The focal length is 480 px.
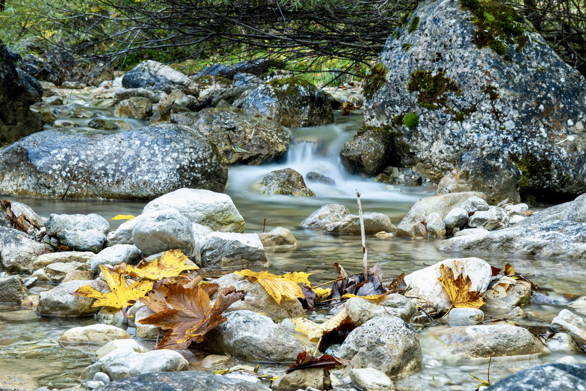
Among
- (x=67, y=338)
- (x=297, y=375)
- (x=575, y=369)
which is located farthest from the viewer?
(x=67, y=338)

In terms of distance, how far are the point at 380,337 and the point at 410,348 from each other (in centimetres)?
11

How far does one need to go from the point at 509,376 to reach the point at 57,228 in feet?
10.9

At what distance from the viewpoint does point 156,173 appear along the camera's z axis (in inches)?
259

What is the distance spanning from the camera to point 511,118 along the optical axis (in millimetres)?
6953

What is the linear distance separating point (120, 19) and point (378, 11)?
14.0 ft

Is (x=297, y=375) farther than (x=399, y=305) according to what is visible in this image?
No

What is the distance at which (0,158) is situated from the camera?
676 centimetres

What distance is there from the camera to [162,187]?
6.57 meters

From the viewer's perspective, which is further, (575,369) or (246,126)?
(246,126)

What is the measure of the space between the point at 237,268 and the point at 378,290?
45.1 inches

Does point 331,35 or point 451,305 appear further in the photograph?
point 331,35

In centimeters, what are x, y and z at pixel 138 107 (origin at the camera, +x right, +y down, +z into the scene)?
(-385, -219, 1184)

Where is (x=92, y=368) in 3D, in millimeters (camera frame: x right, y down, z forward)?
(-633, 545, 1499)

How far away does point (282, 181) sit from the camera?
773 cm

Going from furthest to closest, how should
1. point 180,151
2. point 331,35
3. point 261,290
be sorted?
point 331,35
point 180,151
point 261,290

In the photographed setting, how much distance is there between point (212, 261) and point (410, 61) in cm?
572

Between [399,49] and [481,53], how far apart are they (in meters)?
1.31

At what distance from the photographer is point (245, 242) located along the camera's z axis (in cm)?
326

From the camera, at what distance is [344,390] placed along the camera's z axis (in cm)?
152

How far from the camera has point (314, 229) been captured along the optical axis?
5203 millimetres

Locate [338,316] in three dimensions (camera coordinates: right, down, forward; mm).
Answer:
(193, 517, 2037)

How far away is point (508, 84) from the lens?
7.02 meters
